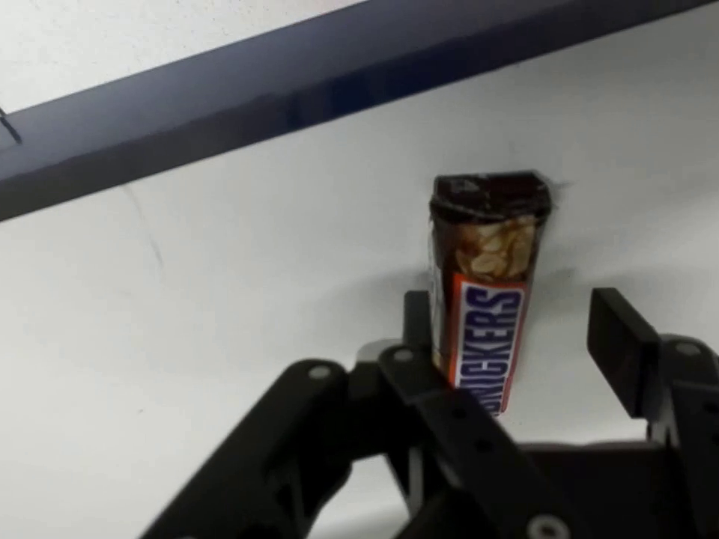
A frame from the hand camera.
The camera sees the open cabinet seen at (x=115, y=359) at a depth of 186 millimetres.
The candy bar seen at (x=489, y=292) lies at a distance from pixel (x=350, y=351) of about 61 millimetres.
The open cabinet seen at (x=115, y=359) and pixel (x=251, y=254) sit about 62 millimetres from each other.
The actual distance between pixel (x=711, y=28) and pixel (x=463, y=248) is close to 84 millimetres.
Relative to the camera, the candy bar seen at (x=489, y=292) sits at a depth of 156 millimetres.
The photo places pixel (x=711, y=28) at a depth of 130 millimetres.
Of pixel (x=251, y=254) and pixel (x=141, y=409), the one farther from the camera is pixel (x=141, y=409).
Between pixel (x=350, y=351) and pixel (x=57, y=301), the one closer to the camera is pixel (x=57, y=301).
